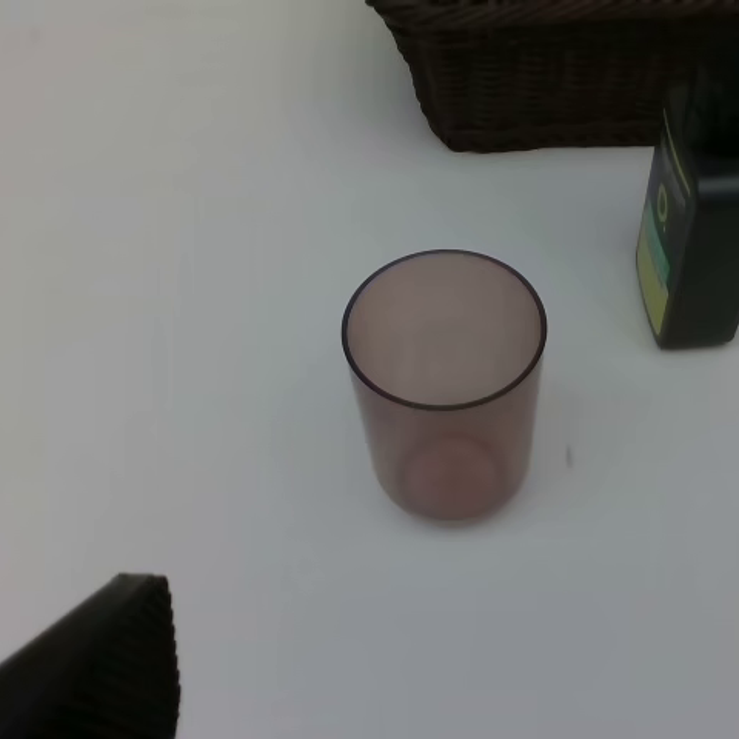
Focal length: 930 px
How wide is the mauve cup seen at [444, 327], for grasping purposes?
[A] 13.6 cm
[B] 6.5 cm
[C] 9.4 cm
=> [B] 6.5 cm
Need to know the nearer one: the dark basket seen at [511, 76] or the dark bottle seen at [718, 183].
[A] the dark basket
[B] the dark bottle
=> [B] the dark bottle
